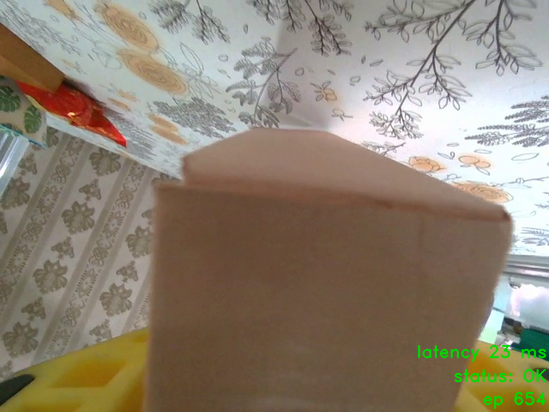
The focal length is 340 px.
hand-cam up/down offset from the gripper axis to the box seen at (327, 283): Up by 4.2 centimetres.
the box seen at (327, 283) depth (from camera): 4.8 centimetres.
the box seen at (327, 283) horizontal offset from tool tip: Right by 0.6 centimetres.
